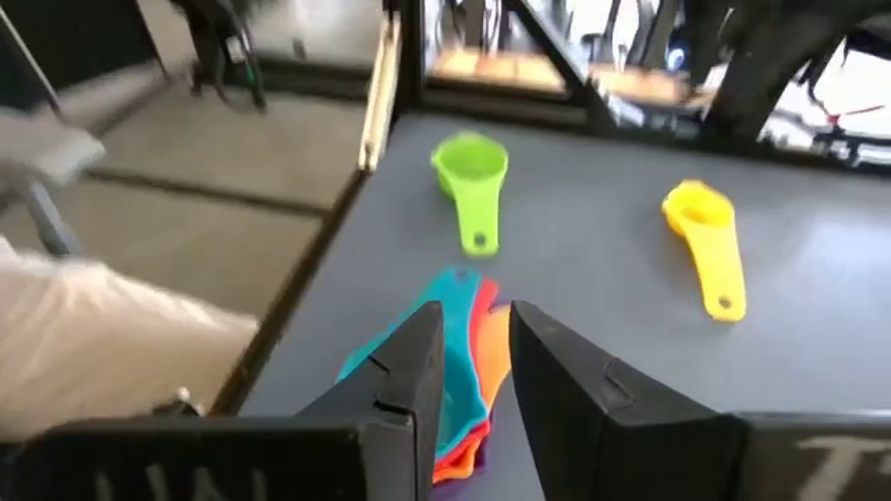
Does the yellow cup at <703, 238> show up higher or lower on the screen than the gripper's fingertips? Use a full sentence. In the picture, the yellow cup at <703, 238> appears higher than the gripper's fingertips.
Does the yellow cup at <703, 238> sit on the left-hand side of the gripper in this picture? no
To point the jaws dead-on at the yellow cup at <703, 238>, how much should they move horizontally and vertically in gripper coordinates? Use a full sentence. In the end effector's frame, pointing the fingers straight at the yellow cup at <703, 238> calls for a shift of 19.7 centimeters to the right and 6.1 centimeters down.
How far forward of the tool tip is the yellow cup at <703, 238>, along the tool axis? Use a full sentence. Ignoring sideways offset, the yellow cup at <703, 238> is ahead of the fingertips along the gripper's pointing direction by 24.6 centimeters.
